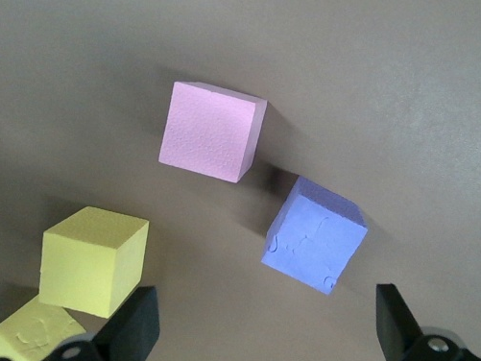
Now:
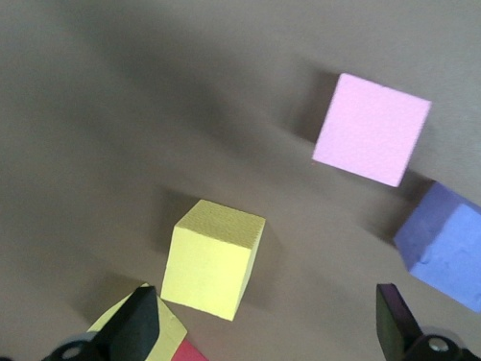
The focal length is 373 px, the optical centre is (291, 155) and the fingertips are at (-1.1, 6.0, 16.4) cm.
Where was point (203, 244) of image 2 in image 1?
[72, 248]
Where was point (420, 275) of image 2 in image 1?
[270, 262]
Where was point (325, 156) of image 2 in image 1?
[171, 159]
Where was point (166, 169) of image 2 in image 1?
[51, 179]
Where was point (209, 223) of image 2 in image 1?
[84, 227]
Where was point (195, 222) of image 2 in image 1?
[69, 227]
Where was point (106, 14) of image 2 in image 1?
out of view
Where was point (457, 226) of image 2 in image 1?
[298, 215]
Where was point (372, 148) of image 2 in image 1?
[211, 148]
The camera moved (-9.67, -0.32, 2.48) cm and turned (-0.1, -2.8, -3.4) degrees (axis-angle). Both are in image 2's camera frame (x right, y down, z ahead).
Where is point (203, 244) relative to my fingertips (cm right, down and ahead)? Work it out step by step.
In image 1: (72, 248)
Lens distortion: small
Corrected for the turn = (72, 248) rotated by (0.1, 2.8, 3.4) degrees = (91, 233)
Shift in x = 91 − 203 = -112 px
Pixels from centre = 91 − 291 = -200 px
Depth = (focal length × move right − pixels from centre × move ahead) ÷ shift = (373 × (-9.67) − (-200) × 2.48) ÷ (-112) = (-3606.91 − (-496)) ÷ (-112) = -3110.91 ÷ (-112) = 27.8 cm
Right of the camera = (x − centre x) × depth ÷ focal length = (203 − 291) × 27.8 ÷ 373 = -6.6 cm
Down from the camera = (y − centre y) × depth ÷ focal length = (244 − 155) × 27.8 ÷ 373 = 6.6 cm
From the fingertips = (right, down, depth) − fingertips = (-6.6, 6.6, 27.8) − (-1.1, 6.0, 16.4) = (-5.5, 0.6, 11.4) cm
Between the fingers? no
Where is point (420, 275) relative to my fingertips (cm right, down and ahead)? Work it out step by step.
In image 1: (270, 262)
Lens distortion: small
Corrected for the turn = (270, 262) rotated by (0.1, 2.8, 3.4) degrees = (282, 260)
Shift in x = 282 − 420 = -138 px
Pixels from centre = 282 − 291 = -9 px
Depth = (focal length × move right − pixels from centre × move ahead) ÷ shift = (373 × (-9.67) − (-9) × 2.48) ÷ (-138) = (-3606.91 − (-22.32)) ÷ (-138) = -3584.59 ÷ (-138) = 26.0 cm
Right of the camera = (x − centre x) × depth ÷ focal length = (420 − 291) × 26.0 ÷ 373 = 9.0 cm
Down from the camera = (y − centre y) × depth ÷ focal length = (275 − 155) × 26.0 ÷ 373 = 8.4 cm
From the fingertips = (right, down, depth) − fingertips = (9.0, 8.4, 26.0) − (-1.1, 6.0, 16.4) = (10.1, 2.4, 9.6) cm
Between the fingers? no
